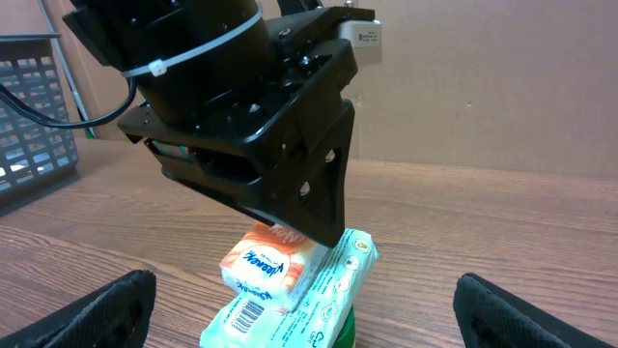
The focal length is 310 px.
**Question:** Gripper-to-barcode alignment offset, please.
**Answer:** Move the gripper 1.3in to the left and 2.8in down.

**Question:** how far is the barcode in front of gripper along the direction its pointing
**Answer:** About 2.1in along the axis.

